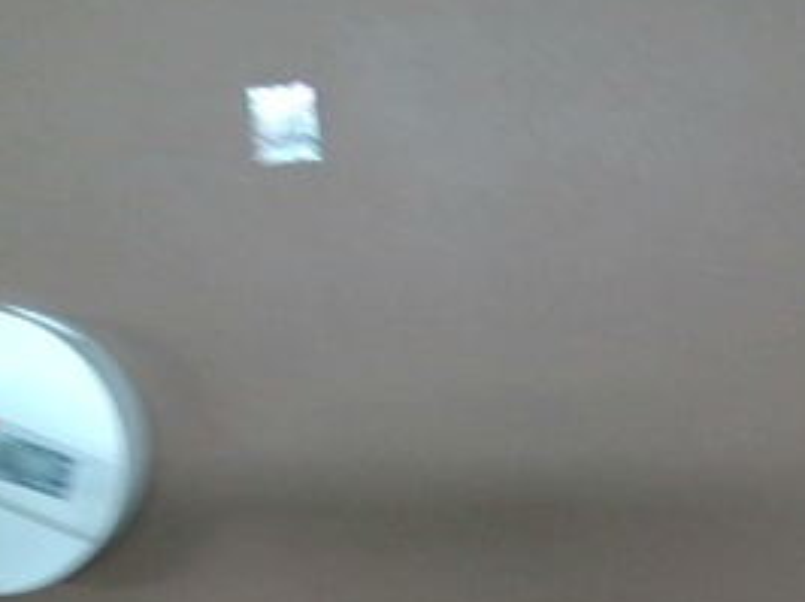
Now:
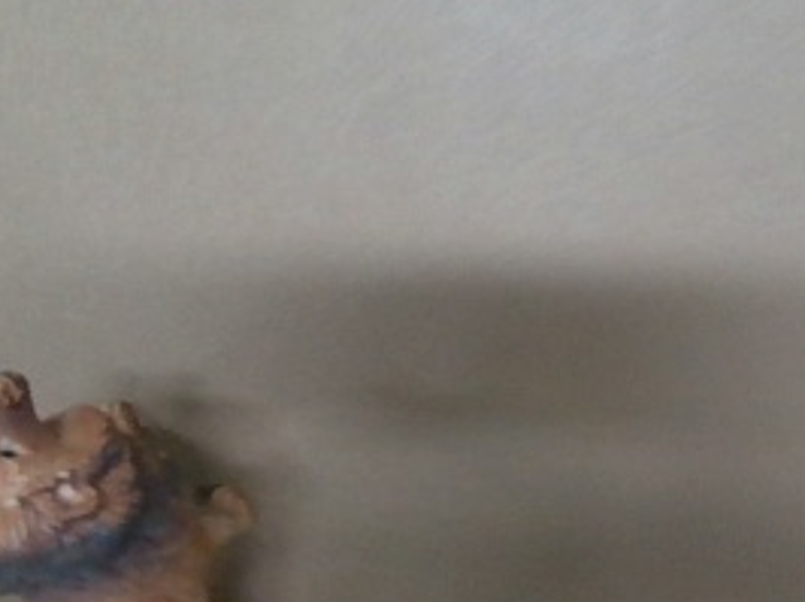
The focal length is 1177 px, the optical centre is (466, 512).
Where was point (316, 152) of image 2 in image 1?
[347, 237]
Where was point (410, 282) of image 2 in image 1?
[394, 297]
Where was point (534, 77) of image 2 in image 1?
[450, 199]
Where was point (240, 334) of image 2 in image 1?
[311, 326]
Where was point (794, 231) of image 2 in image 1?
[575, 266]
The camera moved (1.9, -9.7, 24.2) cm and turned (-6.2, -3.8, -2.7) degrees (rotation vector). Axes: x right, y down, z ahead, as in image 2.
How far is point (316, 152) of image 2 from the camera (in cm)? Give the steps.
In image 1: (347, 237)
Lens distortion: small
Corrected for the turn = (347, 237) rotated by (6.2, 3.8, 2.7) degrees = (439, 96)
Shift in x = 439 − 316 = 123 px
Pixels from centre = 439 − 466 = -27 px
Depth = (focal length × move right − pixels from centre × move ahead) ÷ shift = (1177 × 1.9 − (-27) × 24.2) ÷ 123 = (2236.3 − (-653.4)) ÷ 123 = 2889.7 ÷ 123 = 23.5 cm
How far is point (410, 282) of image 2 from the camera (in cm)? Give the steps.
In image 1: (394, 297)
Lens distortion: small
Corrected for the turn = (394, 297) rotated by (6.2, 3.8, 2.7) degrees = (485, 161)
Shift in y = 161 − 282 = -121 px
Pixels from centre = 161 − 512 = -351 px
Depth = (focal length × move down − pixels from centre × move ahead) ÷ shift = (1177 × (-9.7) − (-351) × 24.2) ÷ (-121) = (-11416.9 − (-8494.2)) ÷ (-121) = -2922.7 ÷ (-121) = 24.2 cm
